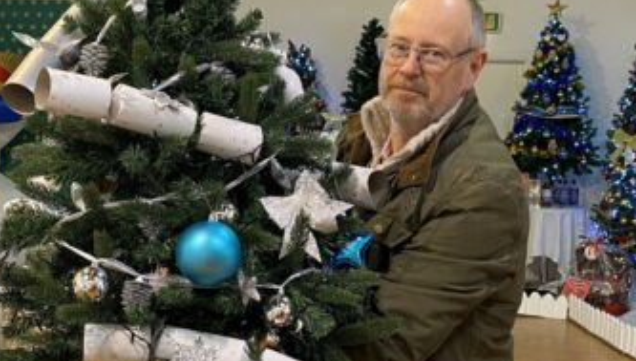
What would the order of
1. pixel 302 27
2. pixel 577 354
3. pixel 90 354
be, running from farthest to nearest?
pixel 302 27 → pixel 577 354 → pixel 90 354

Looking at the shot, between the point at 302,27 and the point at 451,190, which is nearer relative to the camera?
the point at 451,190

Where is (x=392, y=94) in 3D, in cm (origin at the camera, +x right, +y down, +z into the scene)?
(12, -14, 164)

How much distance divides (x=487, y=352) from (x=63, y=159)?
72 centimetres

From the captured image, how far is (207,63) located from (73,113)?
0.78ft

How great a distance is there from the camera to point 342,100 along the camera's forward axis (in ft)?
31.6

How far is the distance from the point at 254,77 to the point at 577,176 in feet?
28.5

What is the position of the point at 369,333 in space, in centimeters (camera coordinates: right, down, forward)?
(7, 22, 146)

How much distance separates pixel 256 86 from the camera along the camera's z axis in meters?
1.53

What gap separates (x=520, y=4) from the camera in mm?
9786

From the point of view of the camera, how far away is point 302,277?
1473mm

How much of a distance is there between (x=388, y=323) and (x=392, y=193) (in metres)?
0.26

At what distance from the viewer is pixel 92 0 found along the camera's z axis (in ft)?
5.09

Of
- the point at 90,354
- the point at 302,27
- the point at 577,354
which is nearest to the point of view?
the point at 90,354

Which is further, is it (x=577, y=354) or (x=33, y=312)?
(x=577, y=354)

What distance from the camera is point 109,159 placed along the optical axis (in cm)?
149

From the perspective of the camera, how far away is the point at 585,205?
9893 millimetres

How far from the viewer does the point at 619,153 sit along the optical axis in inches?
349

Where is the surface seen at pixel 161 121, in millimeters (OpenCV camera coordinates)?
(-225, -85, 1443)

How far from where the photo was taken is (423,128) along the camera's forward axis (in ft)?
5.44

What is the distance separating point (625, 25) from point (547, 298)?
10.0 ft

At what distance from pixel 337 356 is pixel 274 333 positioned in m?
0.10

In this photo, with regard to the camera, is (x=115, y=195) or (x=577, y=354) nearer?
(x=115, y=195)
